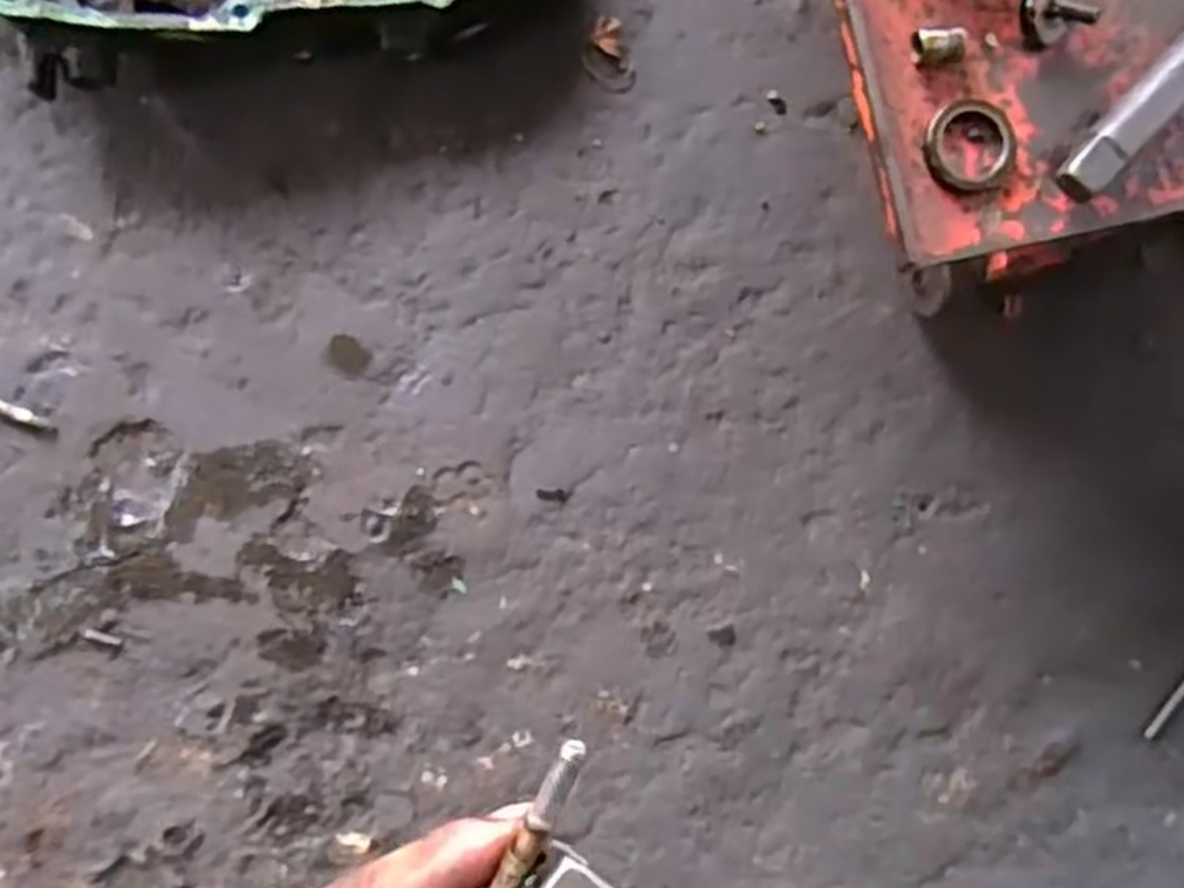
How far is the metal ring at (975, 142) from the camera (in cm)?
30.7
